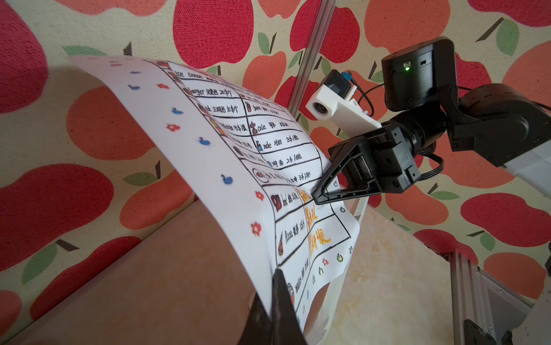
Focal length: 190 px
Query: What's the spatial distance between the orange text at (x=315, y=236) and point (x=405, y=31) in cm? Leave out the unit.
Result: 57
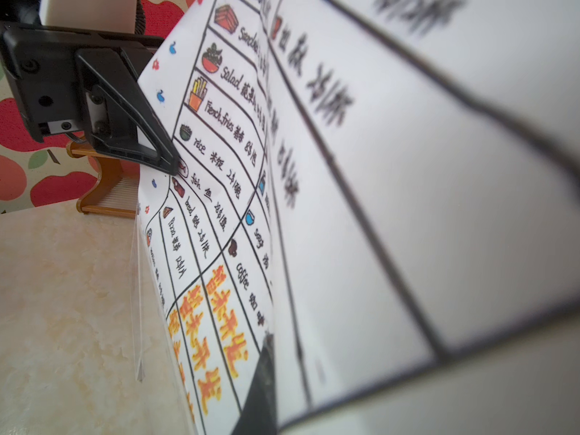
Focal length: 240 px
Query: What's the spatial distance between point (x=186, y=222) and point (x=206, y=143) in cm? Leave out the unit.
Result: 5
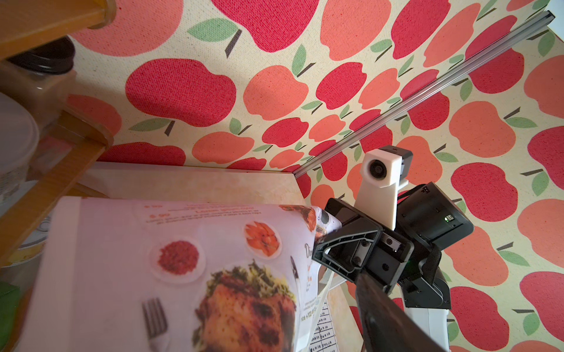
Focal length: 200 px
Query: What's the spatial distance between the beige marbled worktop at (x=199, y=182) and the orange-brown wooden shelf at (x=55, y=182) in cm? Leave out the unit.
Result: 33
